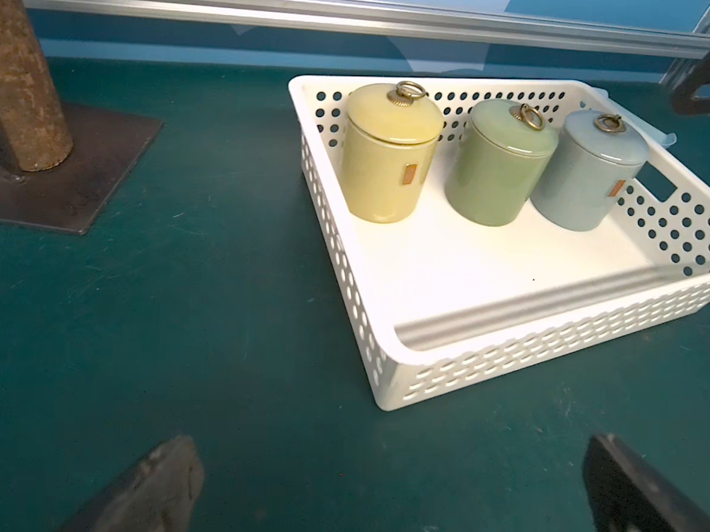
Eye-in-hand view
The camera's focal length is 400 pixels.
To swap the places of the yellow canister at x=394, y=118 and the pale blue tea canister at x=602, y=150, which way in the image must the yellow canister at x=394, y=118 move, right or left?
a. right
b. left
a
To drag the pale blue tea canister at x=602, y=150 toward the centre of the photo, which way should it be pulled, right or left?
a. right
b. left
b
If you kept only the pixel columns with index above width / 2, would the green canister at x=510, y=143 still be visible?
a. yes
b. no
a
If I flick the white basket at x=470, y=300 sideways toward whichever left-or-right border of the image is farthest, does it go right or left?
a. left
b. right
a
